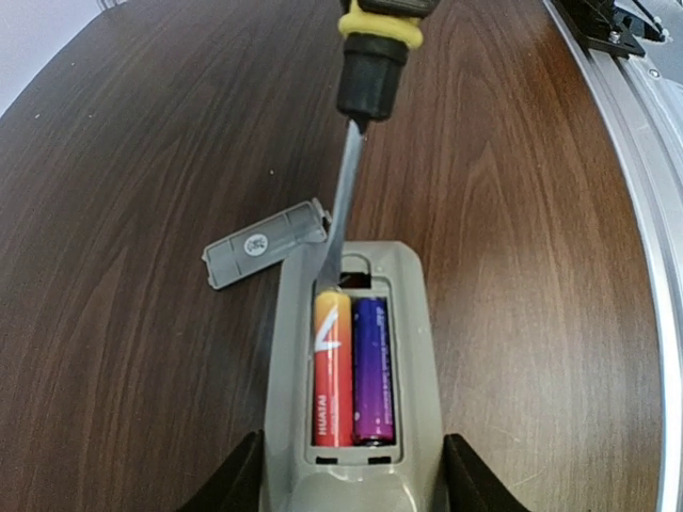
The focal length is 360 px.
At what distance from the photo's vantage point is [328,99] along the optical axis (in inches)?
8.02

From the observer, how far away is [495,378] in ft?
0.407

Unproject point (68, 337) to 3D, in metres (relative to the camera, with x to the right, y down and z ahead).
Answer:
(-0.152, 0.038, 0.150)

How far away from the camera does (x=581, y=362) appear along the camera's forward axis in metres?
0.121

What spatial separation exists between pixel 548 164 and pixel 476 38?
137 mm

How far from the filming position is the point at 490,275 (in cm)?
14.3

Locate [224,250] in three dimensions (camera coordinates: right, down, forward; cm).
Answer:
(-5.9, -0.8, 16.0)

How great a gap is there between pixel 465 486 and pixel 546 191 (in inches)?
5.70

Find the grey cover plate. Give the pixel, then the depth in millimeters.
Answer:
(263, 244), 159 millimeters

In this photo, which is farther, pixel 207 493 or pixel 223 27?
pixel 223 27

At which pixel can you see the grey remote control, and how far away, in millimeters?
[416, 320], 108 millimeters

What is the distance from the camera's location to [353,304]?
111mm

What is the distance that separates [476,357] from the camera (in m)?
0.128

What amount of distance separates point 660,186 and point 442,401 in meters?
0.179

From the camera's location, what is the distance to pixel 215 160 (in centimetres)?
19.1

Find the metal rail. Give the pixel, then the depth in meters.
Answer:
[639,212], 0.148 meters

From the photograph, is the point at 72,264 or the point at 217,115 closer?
the point at 72,264

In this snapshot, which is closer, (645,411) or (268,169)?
(645,411)

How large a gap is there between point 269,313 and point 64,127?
30.1cm

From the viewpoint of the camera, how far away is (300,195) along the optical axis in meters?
0.171
